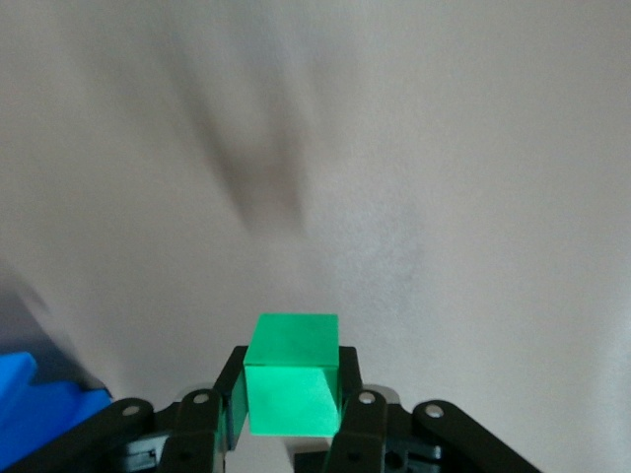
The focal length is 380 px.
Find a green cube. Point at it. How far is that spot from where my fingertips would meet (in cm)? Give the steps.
Where the fingertips would meet: at (294, 385), depth ≈ 16.4 cm
Green cube: at (292, 357), depth ≈ 13.7 cm
Ahead = object depth - fingertip depth = 13.7 - 16.4 = -2.7 cm
Right of the fingertips ≈ 0.1 cm
Down from the fingertips ≈ -2.1 cm
Distance = √(ahead² + right² + down²) = √((-2.7)² + 0.1² + (-2.1)²) = 3.4 cm
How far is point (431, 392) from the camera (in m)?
0.299
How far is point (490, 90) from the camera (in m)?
0.200
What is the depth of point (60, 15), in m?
0.186
